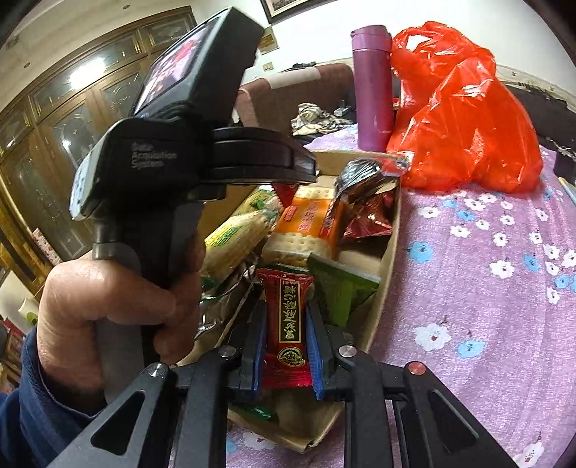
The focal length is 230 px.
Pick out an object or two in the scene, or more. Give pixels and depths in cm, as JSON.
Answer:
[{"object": "gold label", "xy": [286, 325], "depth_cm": 10.9}]

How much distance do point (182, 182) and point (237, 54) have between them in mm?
63

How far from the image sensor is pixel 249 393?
0.06m

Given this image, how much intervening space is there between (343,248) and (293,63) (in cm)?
234.6

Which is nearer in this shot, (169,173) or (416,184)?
(169,173)

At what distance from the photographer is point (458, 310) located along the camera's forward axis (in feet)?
0.43

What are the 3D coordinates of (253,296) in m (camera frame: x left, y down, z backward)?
(0.025, 0.046, -0.165)

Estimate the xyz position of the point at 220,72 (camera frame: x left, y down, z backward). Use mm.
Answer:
(26, -63, -71)

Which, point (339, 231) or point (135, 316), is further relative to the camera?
point (339, 231)

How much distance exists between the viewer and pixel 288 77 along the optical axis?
1.17 metres

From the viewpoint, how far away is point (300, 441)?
0.07 m

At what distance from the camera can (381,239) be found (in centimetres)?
20.2

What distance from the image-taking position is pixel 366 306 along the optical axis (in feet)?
0.51

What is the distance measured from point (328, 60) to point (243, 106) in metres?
1.05

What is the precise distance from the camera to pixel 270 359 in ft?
0.33

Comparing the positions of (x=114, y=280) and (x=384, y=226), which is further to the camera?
(x=384, y=226)

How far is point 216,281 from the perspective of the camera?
16.6 centimetres

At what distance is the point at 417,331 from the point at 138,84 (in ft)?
10.76
